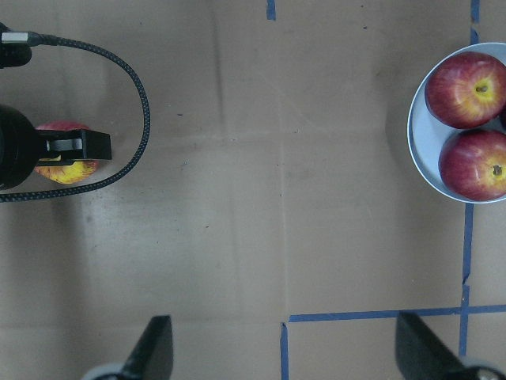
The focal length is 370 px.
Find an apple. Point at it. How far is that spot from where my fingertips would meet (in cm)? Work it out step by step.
Where the fingertips would meet: at (281, 323), depth ≈ 16.0 cm
Apple: at (466, 87), depth ≈ 36.6 cm
Forward = object depth − fingertip depth = 36.6 − 16.0 = 20.6 cm
Right of the fingertips ≈ 20.1 cm
Down from the fingertips ≈ -16.2 cm
Distance = √(forward² + right² + down²) = √(20.6² + 20.1² + (-16.2)²) = 33.0 cm
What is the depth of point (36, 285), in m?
0.474
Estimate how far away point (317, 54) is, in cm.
43.0
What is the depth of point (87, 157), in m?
0.320
